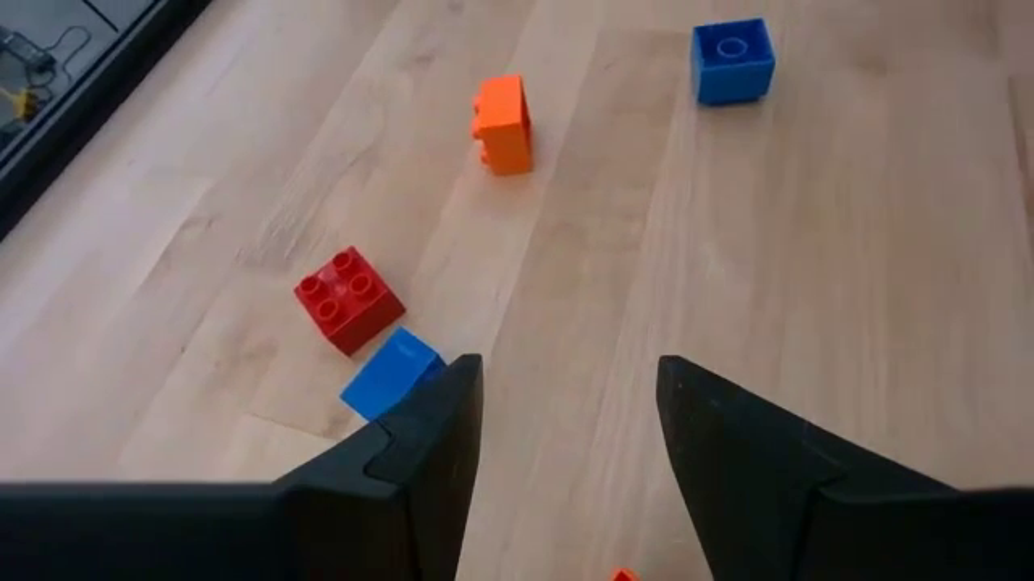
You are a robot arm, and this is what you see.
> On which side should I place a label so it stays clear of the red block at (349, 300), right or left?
Right.
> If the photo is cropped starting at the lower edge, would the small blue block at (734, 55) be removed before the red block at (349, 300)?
No.
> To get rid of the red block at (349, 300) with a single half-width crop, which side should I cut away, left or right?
Left.
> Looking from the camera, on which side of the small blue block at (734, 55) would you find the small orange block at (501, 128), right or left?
Left.
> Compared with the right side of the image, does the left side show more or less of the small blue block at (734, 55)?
Less.
